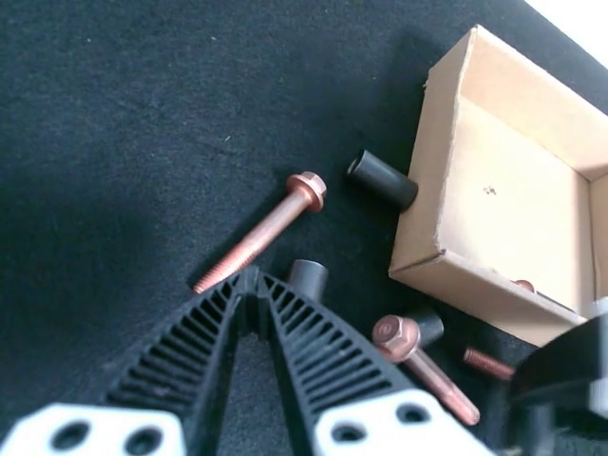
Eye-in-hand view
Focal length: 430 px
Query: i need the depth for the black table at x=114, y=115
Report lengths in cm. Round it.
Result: Approximately 19 centimeters
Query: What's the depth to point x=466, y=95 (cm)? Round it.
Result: Approximately 30 centimeters
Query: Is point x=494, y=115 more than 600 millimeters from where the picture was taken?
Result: No
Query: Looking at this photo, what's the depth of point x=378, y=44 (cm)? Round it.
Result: Approximately 28 centimeters
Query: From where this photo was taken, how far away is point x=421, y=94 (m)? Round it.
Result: Approximately 0.28 meters
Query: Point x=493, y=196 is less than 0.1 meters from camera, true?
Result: No
